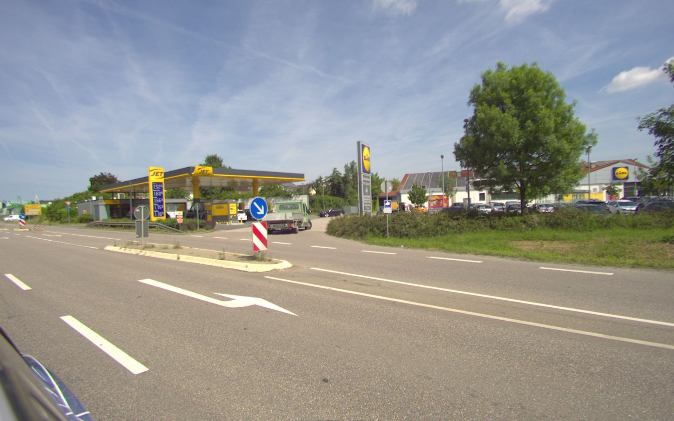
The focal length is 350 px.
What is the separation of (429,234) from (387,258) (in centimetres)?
598

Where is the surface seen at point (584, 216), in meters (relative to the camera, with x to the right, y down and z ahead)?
(10.71, 0.30, 14.84)

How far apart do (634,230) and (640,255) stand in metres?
4.29

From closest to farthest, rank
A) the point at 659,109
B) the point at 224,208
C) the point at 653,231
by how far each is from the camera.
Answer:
the point at 653,231
the point at 659,109
the point at 224,208

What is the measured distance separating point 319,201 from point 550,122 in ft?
165

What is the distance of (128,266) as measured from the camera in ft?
33.9

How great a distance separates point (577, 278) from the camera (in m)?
7.52

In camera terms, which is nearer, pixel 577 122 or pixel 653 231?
pixel 653 231

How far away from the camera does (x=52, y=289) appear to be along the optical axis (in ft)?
23.8

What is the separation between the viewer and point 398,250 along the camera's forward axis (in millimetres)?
14014

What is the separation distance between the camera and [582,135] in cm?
1601

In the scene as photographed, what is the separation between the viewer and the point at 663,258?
10.1 m

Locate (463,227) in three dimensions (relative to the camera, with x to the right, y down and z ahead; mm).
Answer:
(6134, 817, 16369)

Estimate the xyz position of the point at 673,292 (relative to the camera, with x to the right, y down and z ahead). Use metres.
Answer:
(5.81, 1.38, 5.96)

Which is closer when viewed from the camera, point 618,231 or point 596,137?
point 618,231

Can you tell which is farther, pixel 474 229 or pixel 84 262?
pixel 474 229

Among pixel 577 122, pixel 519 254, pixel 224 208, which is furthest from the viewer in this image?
pixel 224 208

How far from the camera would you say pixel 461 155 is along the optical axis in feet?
58.4

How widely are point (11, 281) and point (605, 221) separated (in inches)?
799

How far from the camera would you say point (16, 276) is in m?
9.05

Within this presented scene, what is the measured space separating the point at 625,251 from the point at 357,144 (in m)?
15.8

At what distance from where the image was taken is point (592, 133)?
15.8 meters

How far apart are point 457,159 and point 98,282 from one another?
16592 millimetres
